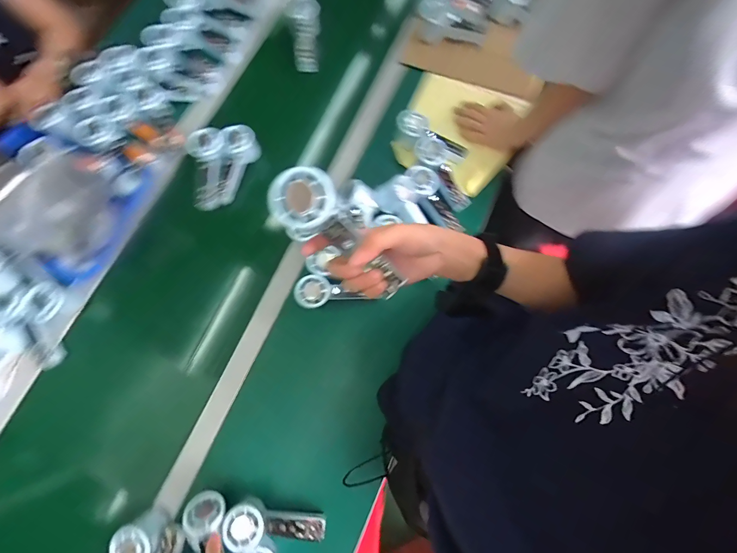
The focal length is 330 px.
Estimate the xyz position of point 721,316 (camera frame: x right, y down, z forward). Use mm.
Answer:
(215, 24, 200)

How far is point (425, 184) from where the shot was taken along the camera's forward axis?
63.7cm

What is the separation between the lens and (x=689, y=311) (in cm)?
21.5

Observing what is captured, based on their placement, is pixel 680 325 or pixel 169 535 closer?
pixel 680 325

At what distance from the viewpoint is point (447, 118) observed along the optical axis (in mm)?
829

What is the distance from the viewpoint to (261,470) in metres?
0.618

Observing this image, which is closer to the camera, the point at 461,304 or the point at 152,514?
the point at 461,304

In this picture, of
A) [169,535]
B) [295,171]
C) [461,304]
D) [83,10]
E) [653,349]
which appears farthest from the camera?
[83,10]

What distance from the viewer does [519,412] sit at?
0.257 metres

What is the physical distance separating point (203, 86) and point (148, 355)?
0.576 meters

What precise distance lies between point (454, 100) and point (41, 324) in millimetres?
938

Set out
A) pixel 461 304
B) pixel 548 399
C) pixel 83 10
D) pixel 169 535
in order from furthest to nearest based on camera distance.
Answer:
pixel 83 10 → pixel 169 535 → pixel 461 304 → pixel 548 399

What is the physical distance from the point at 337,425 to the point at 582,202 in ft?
2.140

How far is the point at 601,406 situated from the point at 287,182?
0.299 m

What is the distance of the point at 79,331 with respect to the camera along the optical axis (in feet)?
1.967

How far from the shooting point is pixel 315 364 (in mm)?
709

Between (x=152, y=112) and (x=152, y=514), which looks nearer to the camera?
(x=152, y=514)

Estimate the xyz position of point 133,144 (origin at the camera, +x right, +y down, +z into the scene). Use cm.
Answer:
(-46.9, -26.4, 65.6)

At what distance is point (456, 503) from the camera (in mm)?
258

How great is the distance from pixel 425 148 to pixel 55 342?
765 millimetres

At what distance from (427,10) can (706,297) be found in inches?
31.82

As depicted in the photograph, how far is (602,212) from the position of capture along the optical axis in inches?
24.47

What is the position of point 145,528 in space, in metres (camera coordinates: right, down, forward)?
(-0.334, 0.378, 0.491)
